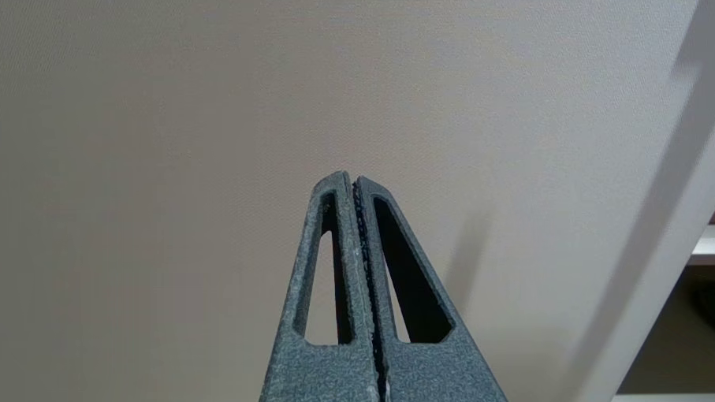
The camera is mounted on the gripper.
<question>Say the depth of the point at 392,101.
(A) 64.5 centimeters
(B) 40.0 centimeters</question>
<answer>(B)</answer>
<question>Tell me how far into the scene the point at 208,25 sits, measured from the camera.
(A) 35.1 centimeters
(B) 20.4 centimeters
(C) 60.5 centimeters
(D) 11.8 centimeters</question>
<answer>(A)</answer>
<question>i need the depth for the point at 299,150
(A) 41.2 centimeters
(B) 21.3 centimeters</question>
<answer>(A)</answer>
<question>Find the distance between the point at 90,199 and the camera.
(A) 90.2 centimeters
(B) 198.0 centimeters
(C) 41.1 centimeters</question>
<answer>(C)</answer>
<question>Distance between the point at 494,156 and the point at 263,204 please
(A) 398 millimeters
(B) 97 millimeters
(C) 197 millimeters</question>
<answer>(C)</answer>
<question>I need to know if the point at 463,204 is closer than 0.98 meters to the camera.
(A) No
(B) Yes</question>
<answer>(B)</answer>
